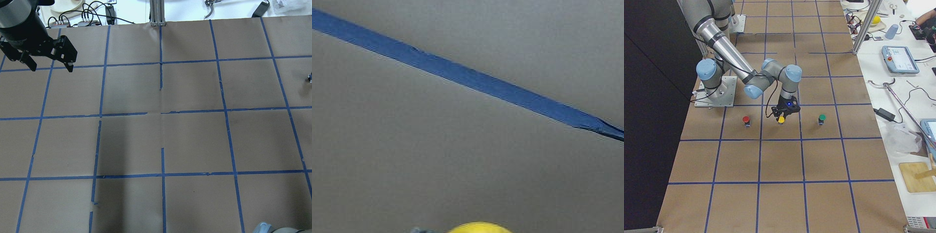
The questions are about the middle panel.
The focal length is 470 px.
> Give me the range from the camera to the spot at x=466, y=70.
approx. 244 millimetres
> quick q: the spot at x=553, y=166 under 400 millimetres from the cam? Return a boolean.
true
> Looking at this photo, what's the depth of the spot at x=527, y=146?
approx. 252 millimetres
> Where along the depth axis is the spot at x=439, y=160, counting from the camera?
approx. 236 millimetres
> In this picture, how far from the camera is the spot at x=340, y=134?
approx. 222 millimetres
